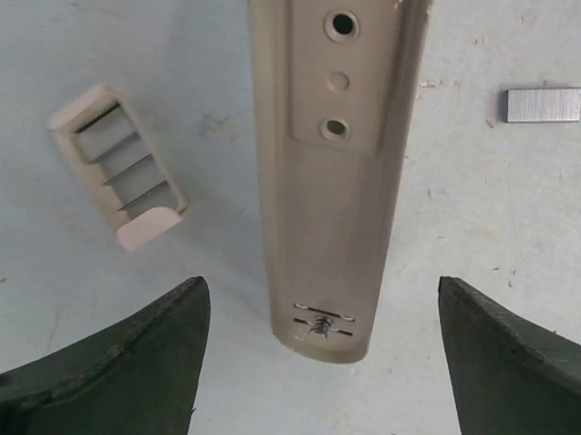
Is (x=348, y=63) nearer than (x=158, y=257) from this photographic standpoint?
Yes

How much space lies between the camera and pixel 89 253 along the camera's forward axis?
0.229 metres

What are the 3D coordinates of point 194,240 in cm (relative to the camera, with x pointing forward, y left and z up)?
(21.8, 4.1, -1.0)

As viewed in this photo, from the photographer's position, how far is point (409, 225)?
19.8cm

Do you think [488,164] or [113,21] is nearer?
[488,164]

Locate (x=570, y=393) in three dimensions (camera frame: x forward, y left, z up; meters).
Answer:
(0.065, -0.039, -0.025)

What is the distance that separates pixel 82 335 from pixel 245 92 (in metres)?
0.137

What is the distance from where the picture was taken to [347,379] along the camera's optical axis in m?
0.212

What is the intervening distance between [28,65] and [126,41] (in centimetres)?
4.7

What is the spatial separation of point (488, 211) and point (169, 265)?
0.138 meters

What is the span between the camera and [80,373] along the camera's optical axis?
79 mm

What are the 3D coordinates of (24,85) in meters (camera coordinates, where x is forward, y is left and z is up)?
(0.224, 0.116, 0.058)

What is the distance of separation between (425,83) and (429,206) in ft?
0.159

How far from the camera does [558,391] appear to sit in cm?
6.8

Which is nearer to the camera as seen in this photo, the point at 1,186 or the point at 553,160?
the point at 553,160

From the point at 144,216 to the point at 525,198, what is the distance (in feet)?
0.501

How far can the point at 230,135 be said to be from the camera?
0.683ft

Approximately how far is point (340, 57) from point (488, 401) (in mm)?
81

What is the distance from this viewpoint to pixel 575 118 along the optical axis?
175mm

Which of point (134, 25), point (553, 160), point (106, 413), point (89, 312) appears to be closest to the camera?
point (106, 413)

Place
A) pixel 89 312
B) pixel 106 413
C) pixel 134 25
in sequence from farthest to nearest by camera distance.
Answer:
pixel 89 312
pixel 134 25
pixel 106 413

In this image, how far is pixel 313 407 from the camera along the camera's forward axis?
21.7 centimetres

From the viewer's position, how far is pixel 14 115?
227mm
